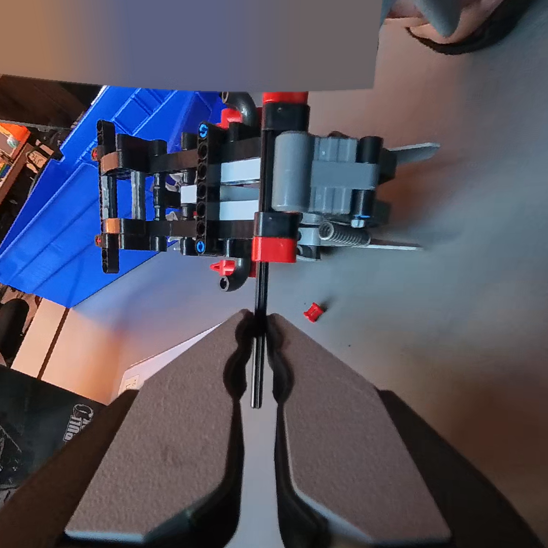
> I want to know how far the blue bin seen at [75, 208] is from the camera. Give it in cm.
36.0 cm
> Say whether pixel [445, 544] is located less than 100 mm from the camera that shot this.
Yep
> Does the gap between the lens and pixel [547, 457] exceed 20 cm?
Nope
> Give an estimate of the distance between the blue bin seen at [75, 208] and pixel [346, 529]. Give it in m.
0.367 m
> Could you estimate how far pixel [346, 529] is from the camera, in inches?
2.3 in
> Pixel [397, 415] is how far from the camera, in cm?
8.4 cm
